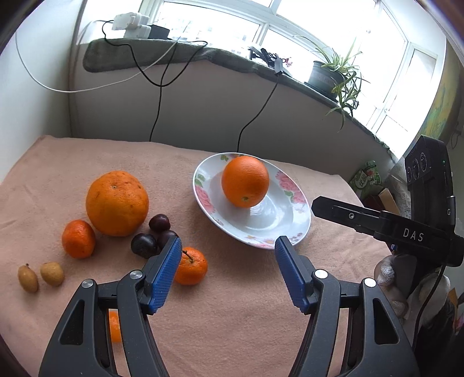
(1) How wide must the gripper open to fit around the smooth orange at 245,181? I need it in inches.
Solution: Somewhere near 2.4 inches.
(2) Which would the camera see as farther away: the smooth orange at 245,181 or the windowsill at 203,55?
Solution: That would be the windowsill.
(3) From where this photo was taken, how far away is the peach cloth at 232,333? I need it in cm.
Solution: Close to 13.1 centimeters.
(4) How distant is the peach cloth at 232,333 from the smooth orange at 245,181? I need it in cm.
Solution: Roughly 16.8 centimeters in a straight line.
